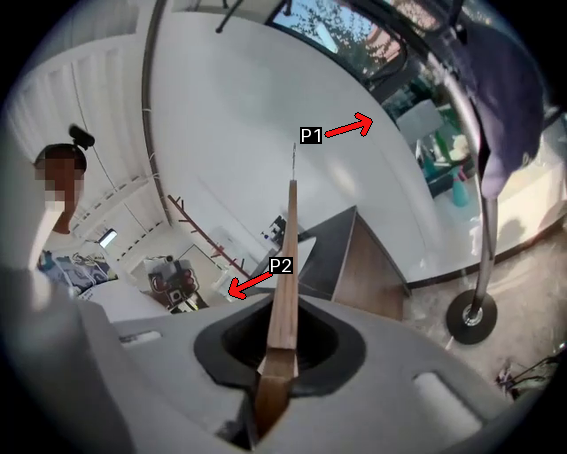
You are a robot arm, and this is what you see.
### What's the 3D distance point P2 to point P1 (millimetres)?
2281 millimeters

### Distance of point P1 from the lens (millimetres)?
337 millimeters

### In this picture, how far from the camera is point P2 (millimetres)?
1829 millimeters

